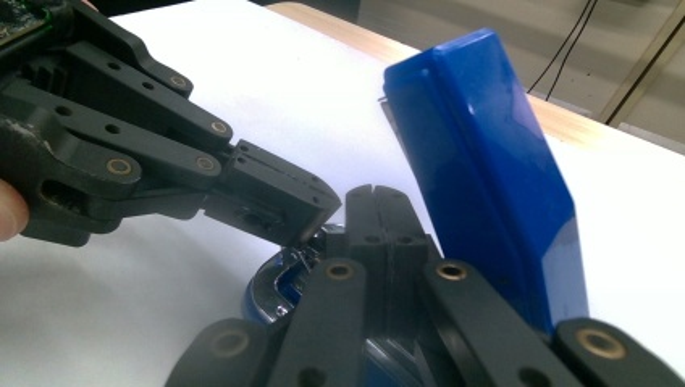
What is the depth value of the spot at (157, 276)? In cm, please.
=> 14.9 centimetres
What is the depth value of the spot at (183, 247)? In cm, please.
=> 16.0 centimetres
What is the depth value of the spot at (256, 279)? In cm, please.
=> 13.4 centimetres
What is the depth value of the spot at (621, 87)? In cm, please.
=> 108.9 centimetres
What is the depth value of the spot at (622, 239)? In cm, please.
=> 18.6 centimetres
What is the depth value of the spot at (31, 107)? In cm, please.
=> 7.6 centimetres
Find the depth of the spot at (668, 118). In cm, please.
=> 106.1 centimetres
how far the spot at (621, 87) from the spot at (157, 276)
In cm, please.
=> 138.6 centimetres
